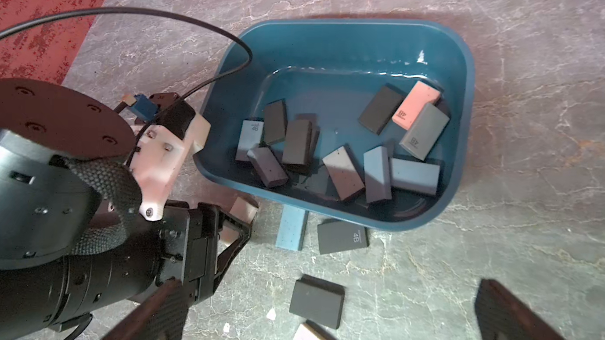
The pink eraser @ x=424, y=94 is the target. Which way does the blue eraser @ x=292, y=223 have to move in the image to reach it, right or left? right
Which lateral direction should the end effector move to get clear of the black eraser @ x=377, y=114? left
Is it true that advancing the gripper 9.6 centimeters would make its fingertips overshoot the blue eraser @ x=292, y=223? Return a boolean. false
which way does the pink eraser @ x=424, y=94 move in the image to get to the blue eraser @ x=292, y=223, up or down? down
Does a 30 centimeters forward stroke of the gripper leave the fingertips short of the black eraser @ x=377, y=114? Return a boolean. false
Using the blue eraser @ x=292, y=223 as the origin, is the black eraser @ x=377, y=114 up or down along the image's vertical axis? up
